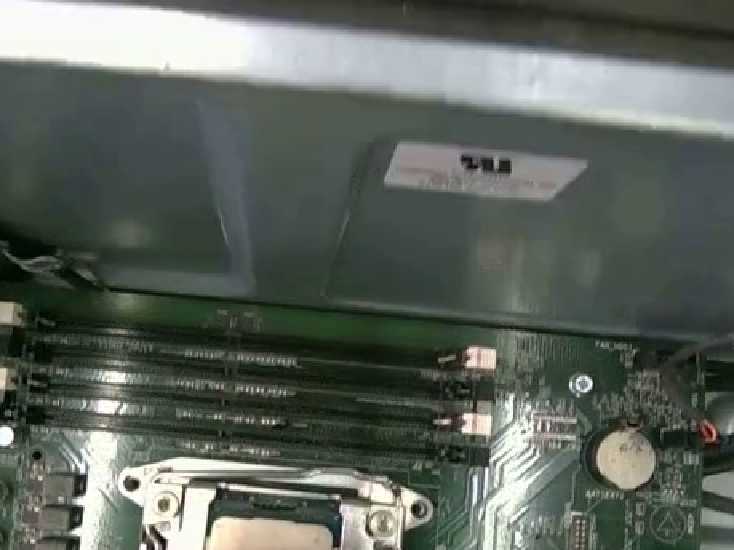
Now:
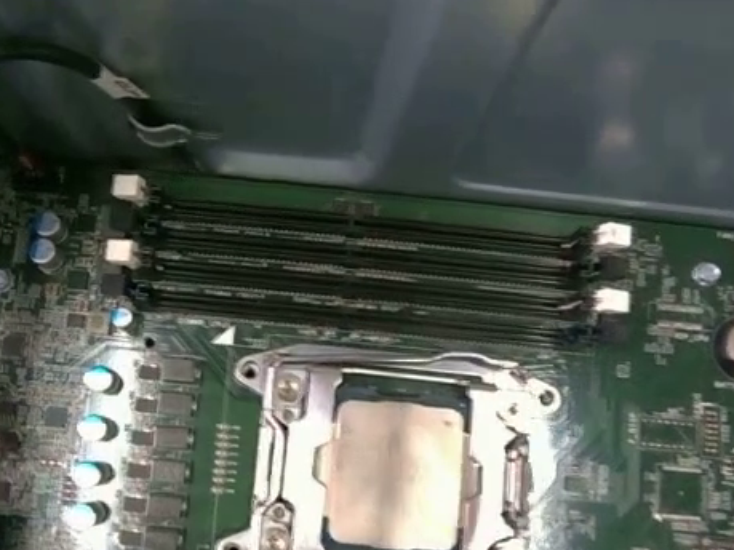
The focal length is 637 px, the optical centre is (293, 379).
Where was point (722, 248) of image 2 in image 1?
[597, 359]
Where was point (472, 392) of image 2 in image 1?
[343, 507]
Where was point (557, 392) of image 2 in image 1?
[430, 503]
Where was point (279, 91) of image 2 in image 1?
[134, 239]
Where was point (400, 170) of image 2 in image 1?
[276, 289]
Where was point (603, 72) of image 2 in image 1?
[428, 246]
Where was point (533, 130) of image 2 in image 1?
[386, 273]
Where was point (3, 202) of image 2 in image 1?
out of view
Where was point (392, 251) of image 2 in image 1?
[271, 366]
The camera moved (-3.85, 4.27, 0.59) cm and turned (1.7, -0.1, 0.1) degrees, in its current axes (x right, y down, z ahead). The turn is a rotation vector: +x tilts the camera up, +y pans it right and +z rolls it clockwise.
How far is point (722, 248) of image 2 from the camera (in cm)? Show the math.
Same point in image 1: (597, 359)
Lens distortion: small
Corrected for the turn = (597, 359) rotated by (-1.7, 0.1, -0.1) degrees = (598, 377)
Disparity in y = 377 - 248 = 129 px
Pixels from centre = 377 - 379 = -2 px
Depth = (focal length · move down - pixels from centre · move ahead) / disparity = (637 · 4.27 - (-2) · 0.59) / 129 = (2719.99 - (-1.18)) / 129 = 2721.17 / 129 = 21.1 cm
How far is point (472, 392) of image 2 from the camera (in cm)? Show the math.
Same point in image 1: (343, 507)
Lens distortion: small
Corrected for the turn = (343, 507) rotated by (-1.7, 0.1, -0.1) degrees = (345, 527)
Disparity in y = 527 - 392 = 135 px
Pixels from centre = 527 - 379 = 148 px
Depth = (focal length · move down - pixels from centre · move ahead) / disparity = (637 · 4.27 - 148 · 0.59) / 135 = (2719.99 - 87.32) / 135 = 2632.67 / 135 = 19.5 cm
